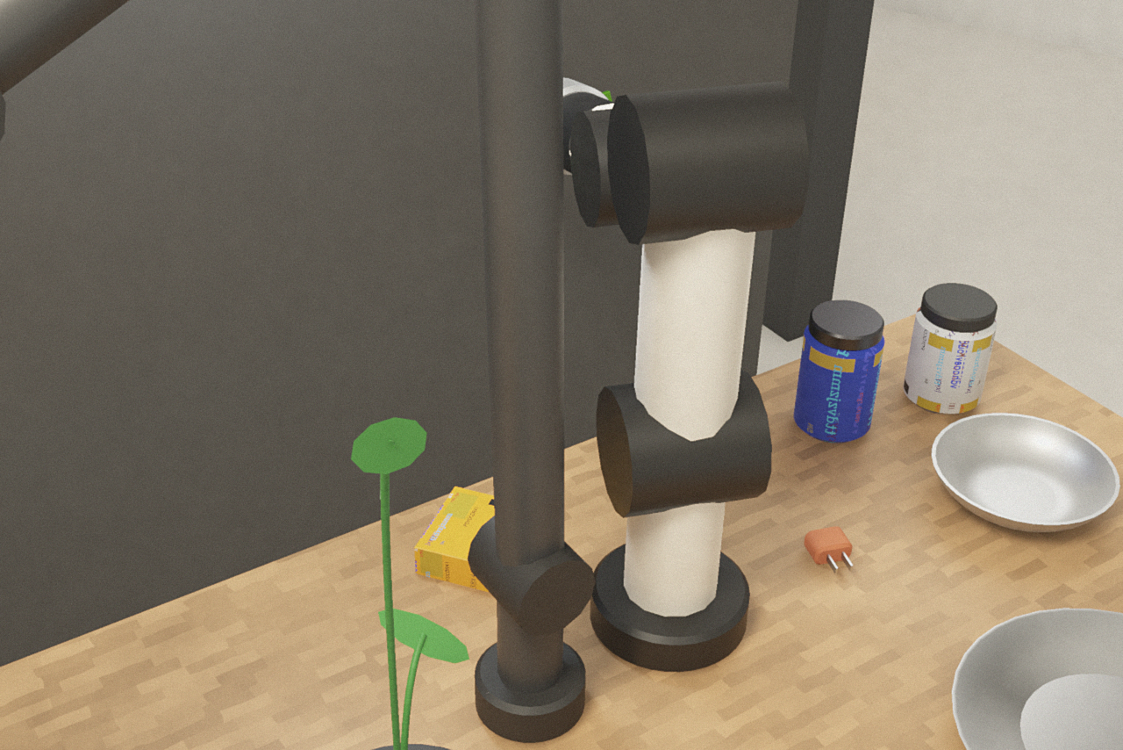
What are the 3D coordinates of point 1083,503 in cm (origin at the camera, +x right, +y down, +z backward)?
(43.5, 10.7, -119.4)

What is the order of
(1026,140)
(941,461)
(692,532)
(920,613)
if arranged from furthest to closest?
1. (1026,140)
2. (941,461)
3. (920,613)
4. (692,532)

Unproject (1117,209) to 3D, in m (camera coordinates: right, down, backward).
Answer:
(1.292, -0.384, -3.327)

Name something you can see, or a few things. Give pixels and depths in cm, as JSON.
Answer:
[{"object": "charger", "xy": [829, 547], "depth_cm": 113.0}, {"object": "jar", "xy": [839, 371], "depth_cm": 122.5}]

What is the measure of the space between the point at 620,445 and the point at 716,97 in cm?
24.7

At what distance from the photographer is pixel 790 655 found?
41.58 inches

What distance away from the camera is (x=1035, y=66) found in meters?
4.051

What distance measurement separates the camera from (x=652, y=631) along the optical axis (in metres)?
1.025

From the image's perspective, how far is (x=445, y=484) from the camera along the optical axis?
158.4cm

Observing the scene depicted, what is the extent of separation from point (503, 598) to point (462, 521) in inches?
8.69

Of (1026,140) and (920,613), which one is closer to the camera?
(920,613)

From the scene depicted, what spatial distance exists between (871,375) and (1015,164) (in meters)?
2.488

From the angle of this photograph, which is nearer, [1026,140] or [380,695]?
[380,695]

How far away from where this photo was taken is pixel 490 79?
2.388 feet

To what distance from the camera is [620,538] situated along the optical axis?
1.162 metres

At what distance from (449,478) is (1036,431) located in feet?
2.088

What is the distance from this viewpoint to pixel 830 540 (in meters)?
1.136

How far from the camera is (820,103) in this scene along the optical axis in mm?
2547
